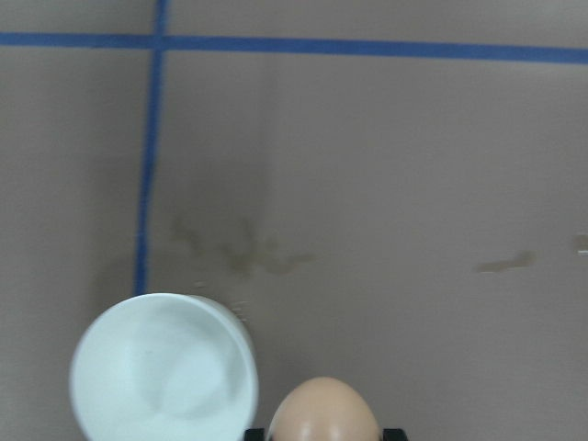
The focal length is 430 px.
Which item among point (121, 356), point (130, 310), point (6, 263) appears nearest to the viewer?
point (130, 310)

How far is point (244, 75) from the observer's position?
0.295 metres

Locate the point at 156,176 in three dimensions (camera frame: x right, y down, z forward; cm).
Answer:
(-9.9, -3.3, 30.6)

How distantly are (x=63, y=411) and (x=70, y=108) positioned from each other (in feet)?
0.745

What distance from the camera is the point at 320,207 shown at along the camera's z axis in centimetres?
29.5

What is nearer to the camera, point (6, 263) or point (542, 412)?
point (542, 412)

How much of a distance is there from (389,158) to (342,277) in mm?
88

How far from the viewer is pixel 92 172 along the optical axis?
1.020ft

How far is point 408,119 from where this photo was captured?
285 millimetres

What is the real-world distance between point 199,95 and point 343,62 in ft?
0.332

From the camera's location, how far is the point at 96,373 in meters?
0.284

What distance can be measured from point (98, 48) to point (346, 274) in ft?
0.784

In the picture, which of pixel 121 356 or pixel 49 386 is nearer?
pixel 121 356

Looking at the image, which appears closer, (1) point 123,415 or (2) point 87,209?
(1) point 123,415

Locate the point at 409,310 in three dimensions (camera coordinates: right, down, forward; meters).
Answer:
(0.079, 0.060, 0.293)

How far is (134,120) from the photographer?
30.5cm

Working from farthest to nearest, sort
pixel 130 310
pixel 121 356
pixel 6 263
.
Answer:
pixel 6 263 > pixel 121 356 > pixel 130 310

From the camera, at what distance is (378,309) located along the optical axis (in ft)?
0.967

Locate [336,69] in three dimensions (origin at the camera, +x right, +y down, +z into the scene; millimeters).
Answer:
(28, -104, 288)

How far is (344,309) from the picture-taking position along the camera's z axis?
0.975 ft

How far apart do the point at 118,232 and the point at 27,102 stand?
0.387 ft

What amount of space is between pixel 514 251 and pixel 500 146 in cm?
7.0

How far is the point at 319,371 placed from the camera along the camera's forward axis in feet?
0.989
